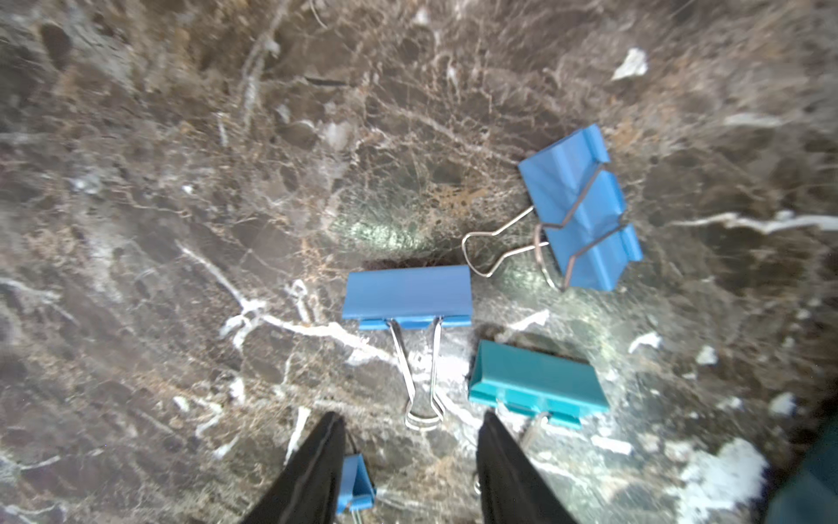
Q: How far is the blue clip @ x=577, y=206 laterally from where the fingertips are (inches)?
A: right by 2.2 inches
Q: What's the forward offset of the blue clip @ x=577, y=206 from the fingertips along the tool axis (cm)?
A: about 3.3 centimetres
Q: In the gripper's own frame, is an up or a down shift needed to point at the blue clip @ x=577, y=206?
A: up
